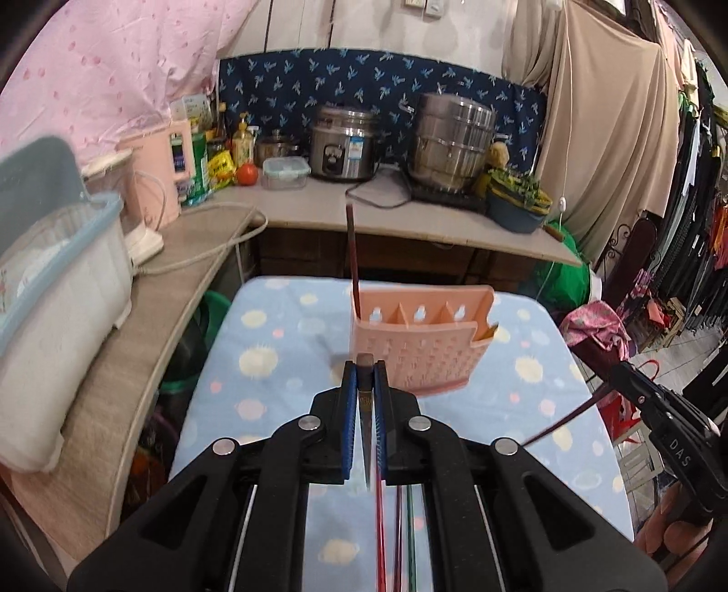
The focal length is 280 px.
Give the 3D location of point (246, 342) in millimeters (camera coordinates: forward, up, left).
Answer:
(420, -75, 191)

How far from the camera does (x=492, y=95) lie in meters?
0.897

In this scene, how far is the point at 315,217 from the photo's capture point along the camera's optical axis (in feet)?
2.264

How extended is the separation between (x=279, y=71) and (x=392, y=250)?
88.9cm

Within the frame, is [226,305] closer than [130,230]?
No

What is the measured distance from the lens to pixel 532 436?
326 mm

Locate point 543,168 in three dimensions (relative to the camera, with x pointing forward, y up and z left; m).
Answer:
(0.977, 0.573, -0.804)

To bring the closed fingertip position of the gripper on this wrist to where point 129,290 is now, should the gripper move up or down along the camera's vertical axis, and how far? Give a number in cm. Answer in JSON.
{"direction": "up", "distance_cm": 4.3}

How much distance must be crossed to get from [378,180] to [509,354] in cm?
79.1

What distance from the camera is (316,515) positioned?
24.1cm

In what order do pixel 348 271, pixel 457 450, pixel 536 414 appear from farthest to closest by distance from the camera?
pixel 348 271 > pixel 536 414 > pixel 457 450

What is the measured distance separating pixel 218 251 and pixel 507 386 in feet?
1.875

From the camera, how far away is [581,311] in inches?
35.76

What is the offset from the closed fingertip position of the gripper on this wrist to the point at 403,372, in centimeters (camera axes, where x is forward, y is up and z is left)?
(20.9, -6.1, -4.8)

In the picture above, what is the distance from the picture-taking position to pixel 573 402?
371 millimetres

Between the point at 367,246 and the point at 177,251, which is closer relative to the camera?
the point at 177,251

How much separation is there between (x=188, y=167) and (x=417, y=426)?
0.727 m

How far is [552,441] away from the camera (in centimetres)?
31.7

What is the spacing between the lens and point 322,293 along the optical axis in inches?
20.93

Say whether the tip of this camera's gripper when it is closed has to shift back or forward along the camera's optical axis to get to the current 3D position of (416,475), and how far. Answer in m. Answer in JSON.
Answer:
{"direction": "back", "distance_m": 0.068}

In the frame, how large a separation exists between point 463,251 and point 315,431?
887 mm

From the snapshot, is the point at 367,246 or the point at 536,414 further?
the point at 367,246

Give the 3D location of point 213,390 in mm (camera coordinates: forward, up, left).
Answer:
(343, -135, 217)

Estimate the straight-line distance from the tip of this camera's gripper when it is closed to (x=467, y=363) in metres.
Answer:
0.270

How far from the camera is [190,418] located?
30.1 cm

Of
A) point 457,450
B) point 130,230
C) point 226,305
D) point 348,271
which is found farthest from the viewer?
point 348,271

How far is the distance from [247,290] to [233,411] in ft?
0.844
